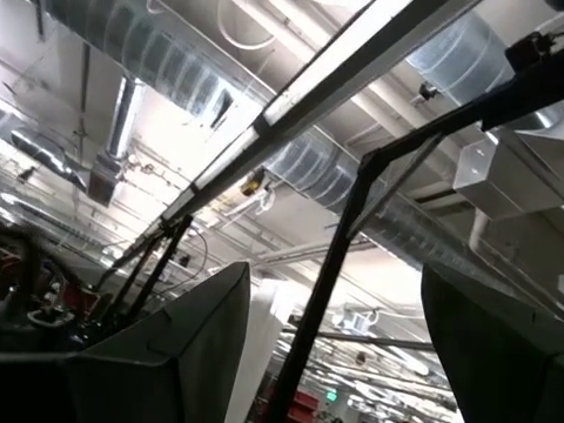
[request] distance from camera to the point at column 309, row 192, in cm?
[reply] 291.2 cm from the camera.
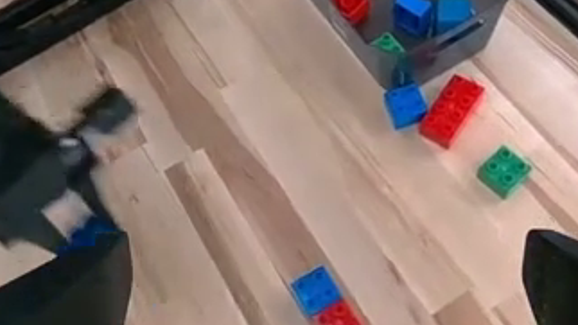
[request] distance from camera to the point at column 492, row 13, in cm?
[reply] 52.3 cm from the camera.
